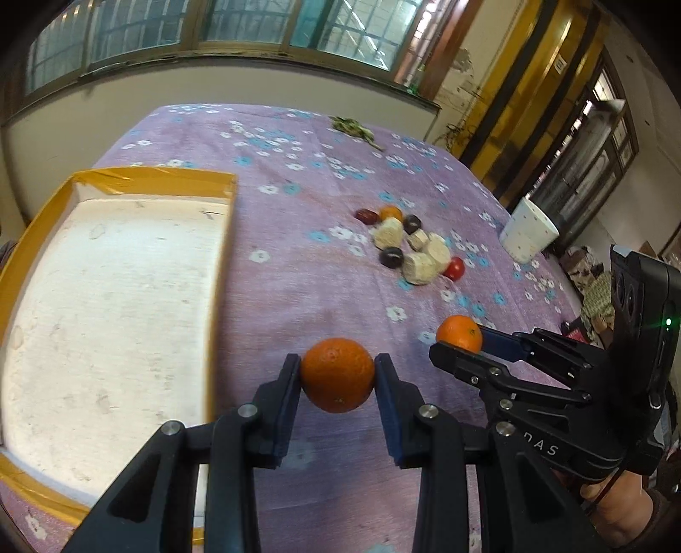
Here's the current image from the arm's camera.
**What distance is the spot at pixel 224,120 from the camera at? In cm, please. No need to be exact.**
It's about 39 cm away.

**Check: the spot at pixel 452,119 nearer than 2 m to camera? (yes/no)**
yes

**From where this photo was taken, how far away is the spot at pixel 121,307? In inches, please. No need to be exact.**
About 6 in from the camera.

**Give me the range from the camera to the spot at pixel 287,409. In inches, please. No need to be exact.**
The spot at pixel 287,409 sits about 3 in away.

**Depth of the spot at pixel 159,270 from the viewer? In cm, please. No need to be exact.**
19 cm or so.

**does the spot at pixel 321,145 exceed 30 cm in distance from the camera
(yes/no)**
yes

